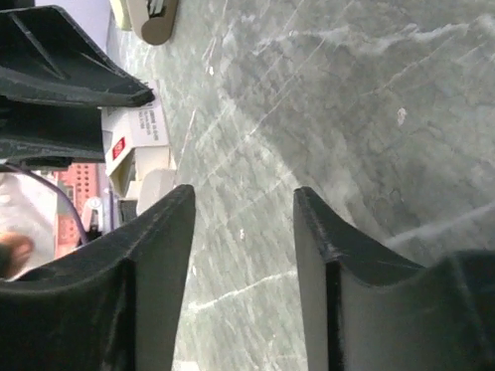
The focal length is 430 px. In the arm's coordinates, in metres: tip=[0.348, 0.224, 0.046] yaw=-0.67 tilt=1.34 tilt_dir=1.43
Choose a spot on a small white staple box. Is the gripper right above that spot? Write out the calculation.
Small white staple box: pixel (136, 138)
Where the gripper would land: (327, 195)
Error right in the image ~ -0.032 m
Error up in the image ~ 0.022 m
Image right, in the arm's axes = (cos(yaw), sin(yaw)) = (cos(-0.67), sin(-0.67)) = (0.784, -0.621)
Image up, in the arm's axes = (-sin(yaw), cos(yaw)) = (0.621, 0.784)
Move = error right * image right + error up * image up = -0.032 * (0.784, -0.621) + 0.022 * (0.621, 0.784) = (-0.011, 0.037) m
New position = tip + move = (0.348, 0.224) + (-0.011, 0.037) = (0.337, 0.261) m
Length of the move = sqrt((-0.011)**2 + 0.037**2) = 0.039 m
Lined up (within 0.02 m)? 0.039 >= 0.02, so no
